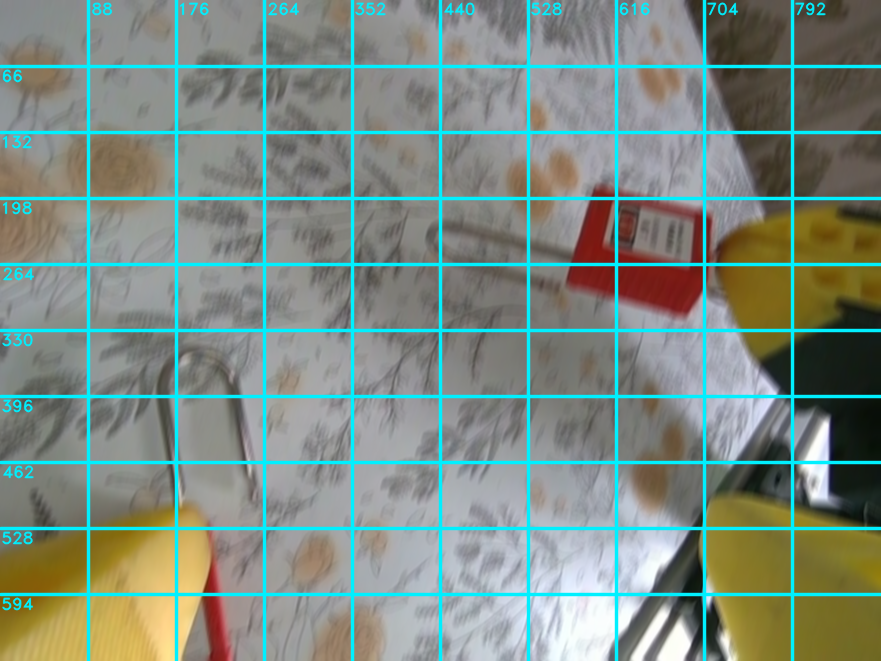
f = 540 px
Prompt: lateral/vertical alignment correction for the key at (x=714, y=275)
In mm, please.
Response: right 96 / up 5

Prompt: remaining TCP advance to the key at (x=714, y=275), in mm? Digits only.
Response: 115

